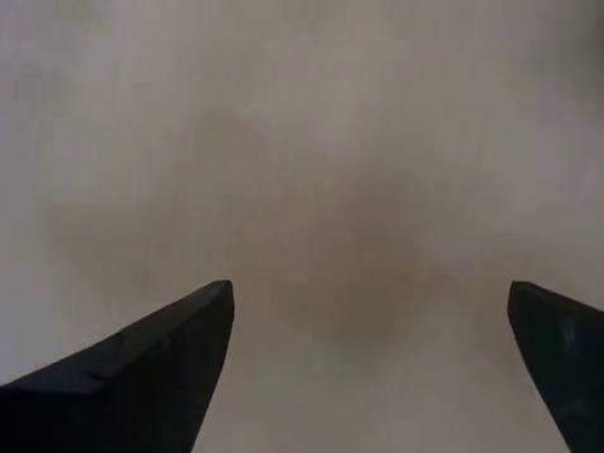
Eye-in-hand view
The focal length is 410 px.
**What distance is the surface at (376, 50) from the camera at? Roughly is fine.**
5 inches.

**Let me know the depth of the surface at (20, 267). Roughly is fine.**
6 inches.

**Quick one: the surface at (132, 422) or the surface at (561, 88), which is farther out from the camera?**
The surface at (561, 88).

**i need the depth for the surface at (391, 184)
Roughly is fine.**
5 inches.

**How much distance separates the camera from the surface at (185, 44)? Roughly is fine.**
5 inches.

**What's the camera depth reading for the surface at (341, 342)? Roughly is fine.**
5 inches.

